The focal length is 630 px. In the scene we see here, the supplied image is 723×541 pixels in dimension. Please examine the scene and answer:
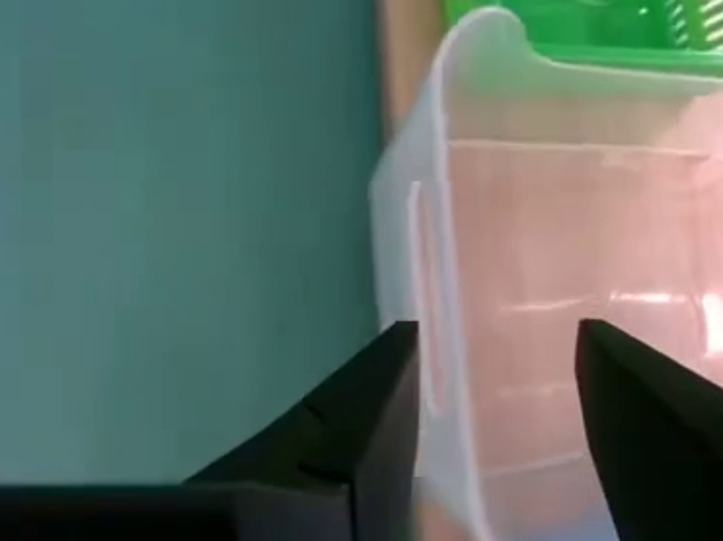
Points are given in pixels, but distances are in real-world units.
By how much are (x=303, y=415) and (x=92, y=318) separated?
0.18 m

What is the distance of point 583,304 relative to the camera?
0.24 m

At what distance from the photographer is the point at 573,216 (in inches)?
9.57

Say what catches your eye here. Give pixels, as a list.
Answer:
- clear basket [614,292]

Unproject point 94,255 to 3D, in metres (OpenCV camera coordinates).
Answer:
(-0.091, -0.005, 0.236)

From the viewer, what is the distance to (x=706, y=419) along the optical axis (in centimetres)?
6.8

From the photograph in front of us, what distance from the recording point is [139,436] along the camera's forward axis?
232mm

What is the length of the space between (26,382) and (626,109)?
9.43 inches

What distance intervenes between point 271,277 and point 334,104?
76mm

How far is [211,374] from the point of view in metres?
0.24

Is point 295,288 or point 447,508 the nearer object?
point 447,508

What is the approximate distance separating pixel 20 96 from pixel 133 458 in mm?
130

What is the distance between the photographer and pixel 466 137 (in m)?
0.23

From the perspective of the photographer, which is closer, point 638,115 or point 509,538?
point 509,538

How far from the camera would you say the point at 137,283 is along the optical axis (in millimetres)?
238

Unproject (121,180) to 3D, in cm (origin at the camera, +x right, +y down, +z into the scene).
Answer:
(-8.4, -3.3, 24.1)

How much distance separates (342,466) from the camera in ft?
0.21

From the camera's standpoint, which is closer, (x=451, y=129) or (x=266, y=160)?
(x=451, y=129)
